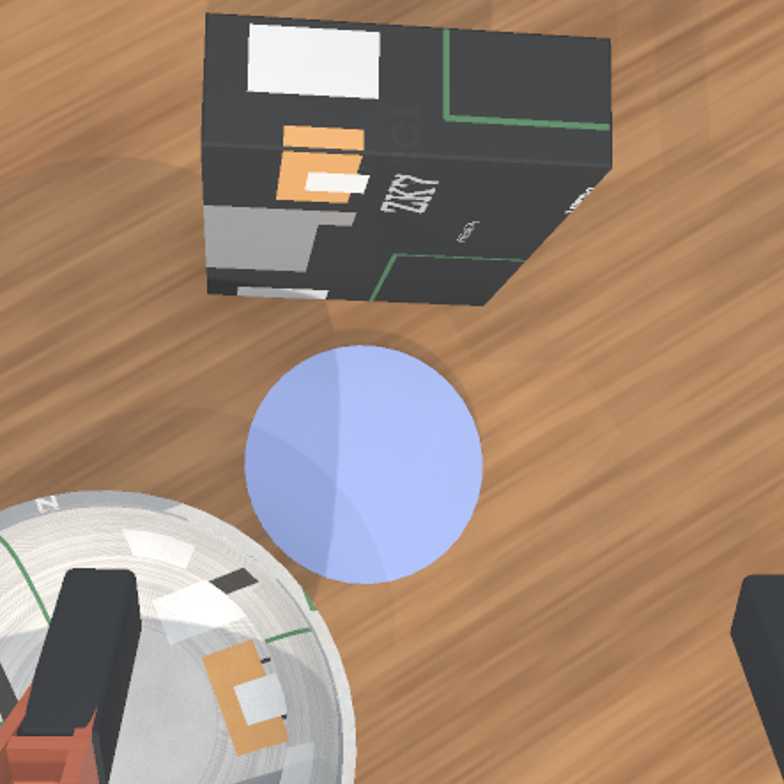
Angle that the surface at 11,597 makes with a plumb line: 45°
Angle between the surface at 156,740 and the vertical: 90°
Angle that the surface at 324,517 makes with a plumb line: 90°
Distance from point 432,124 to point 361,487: 6.7 inches
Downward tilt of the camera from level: 78°
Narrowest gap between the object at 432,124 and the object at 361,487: 0.7 inches
